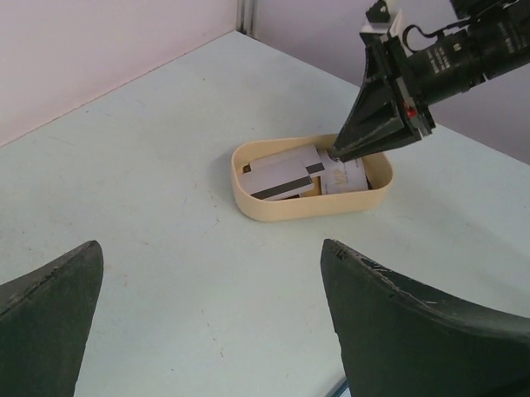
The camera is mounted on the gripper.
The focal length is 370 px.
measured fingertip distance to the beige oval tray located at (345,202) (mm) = 316
